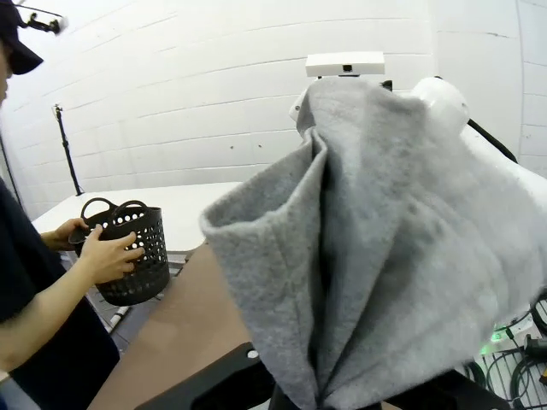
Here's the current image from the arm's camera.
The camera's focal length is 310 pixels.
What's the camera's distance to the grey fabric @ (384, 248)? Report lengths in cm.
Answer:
6.5 centimeters.
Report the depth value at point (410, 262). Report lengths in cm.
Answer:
6.8 centimeters.
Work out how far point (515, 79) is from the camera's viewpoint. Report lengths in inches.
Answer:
49.0 inches.
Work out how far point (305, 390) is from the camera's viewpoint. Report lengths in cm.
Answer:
6.9 centimeters.
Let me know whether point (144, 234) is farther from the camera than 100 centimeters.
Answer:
Nope.
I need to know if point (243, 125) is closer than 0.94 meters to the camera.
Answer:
Nope.
